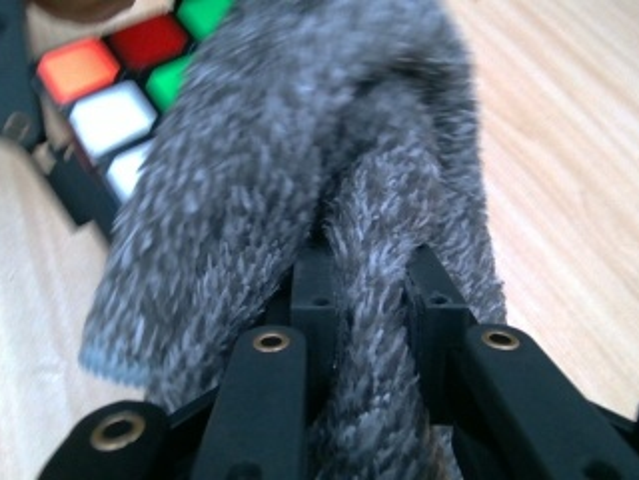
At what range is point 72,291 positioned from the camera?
6.93 inches

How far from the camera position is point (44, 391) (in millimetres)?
156

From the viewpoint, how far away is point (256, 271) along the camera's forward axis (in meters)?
0.09

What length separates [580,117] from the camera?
28.1 cm

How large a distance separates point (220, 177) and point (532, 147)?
0.775 ft

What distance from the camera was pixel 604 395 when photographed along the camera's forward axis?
7.30 inches

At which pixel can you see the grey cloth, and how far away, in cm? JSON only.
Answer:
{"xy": [302, 151], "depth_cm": 8.4}

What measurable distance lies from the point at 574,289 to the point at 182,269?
0.659ft

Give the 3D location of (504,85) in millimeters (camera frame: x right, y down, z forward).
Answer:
(123, -103, 287)

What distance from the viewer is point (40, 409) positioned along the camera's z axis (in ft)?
0.50

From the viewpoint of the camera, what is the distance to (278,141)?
3.26 inches

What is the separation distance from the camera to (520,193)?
0.784ft

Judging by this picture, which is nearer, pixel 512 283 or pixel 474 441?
pixel 474 441

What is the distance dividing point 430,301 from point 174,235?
4.8 centimetres

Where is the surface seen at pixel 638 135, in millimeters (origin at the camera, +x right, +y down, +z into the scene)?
(209, -69, 280)

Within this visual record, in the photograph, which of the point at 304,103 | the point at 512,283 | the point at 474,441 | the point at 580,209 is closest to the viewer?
the point at 474,441

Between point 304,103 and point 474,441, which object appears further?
point 304,103

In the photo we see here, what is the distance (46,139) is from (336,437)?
0.10 metres
